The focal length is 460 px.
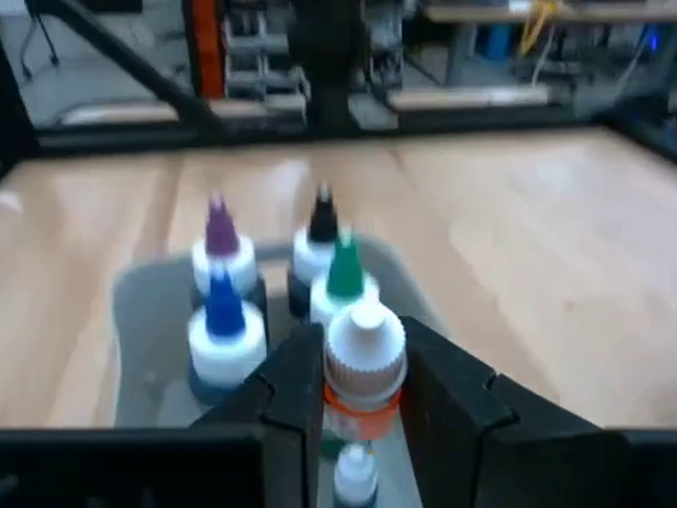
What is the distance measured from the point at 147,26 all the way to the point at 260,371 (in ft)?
8.40

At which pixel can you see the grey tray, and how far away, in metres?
[143, 305], 0.214 metres

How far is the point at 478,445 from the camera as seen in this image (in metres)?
0.06

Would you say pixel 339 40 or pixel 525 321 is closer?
pixel 525 321

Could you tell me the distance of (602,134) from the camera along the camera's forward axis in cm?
59.6

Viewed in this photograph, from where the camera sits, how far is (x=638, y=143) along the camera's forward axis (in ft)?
1.86

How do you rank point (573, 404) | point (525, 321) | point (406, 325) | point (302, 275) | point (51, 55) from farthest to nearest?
point (51, 55), point (525, 321), point (573, 404), point (302, 275), point (406, 325)

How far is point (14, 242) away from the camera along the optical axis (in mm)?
366

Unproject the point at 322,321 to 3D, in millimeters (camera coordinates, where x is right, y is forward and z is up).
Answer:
(-7, 177, -26)

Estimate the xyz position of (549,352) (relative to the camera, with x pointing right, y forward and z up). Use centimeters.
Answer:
(13.1, 29.1, -6.1)

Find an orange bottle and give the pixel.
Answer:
(364, 359)

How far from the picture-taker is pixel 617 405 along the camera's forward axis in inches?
10.25

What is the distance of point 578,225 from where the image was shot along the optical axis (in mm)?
415

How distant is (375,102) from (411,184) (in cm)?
15.4

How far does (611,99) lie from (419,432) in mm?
680

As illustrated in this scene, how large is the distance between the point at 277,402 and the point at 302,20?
0.49 m

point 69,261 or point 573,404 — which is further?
point 69,261

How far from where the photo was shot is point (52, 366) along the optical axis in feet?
0.87

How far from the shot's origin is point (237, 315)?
0.16m
